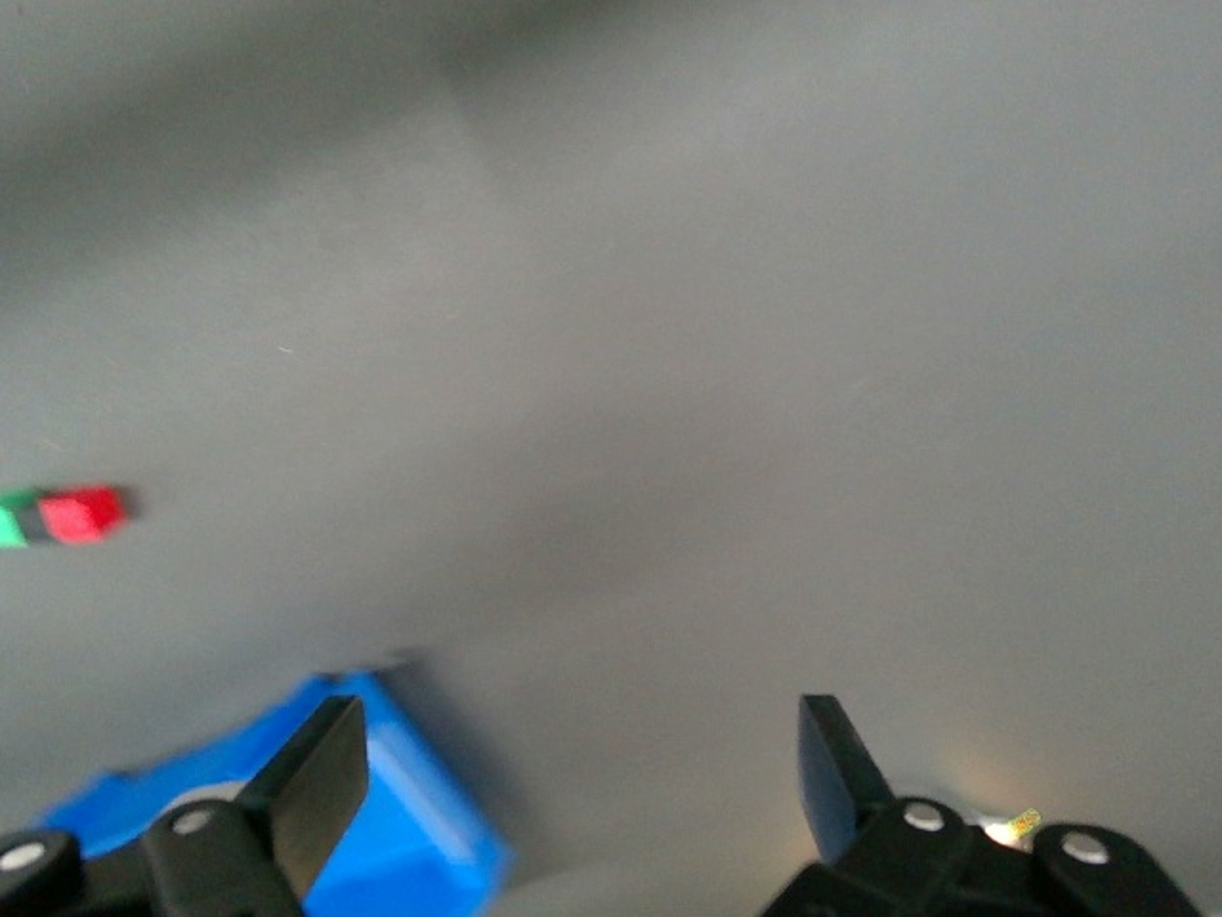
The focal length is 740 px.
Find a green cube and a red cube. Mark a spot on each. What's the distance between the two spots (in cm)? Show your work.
Green cube: pixel (6, 518), depth ≈ 63.2 cm
Red cube: pixel (83, 512), depth ≈ 62.0 cm
Gap across the image ≈ 7.6 cm
Depth gap = 63.2 − 62.0 = 1.2 cm
Straight-line distance = √(gap across the image² + depth gap²) = √(7.6² + 1.2²) = 7.7 cm
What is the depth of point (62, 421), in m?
0.618
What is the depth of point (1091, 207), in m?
0.519
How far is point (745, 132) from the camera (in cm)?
51.3
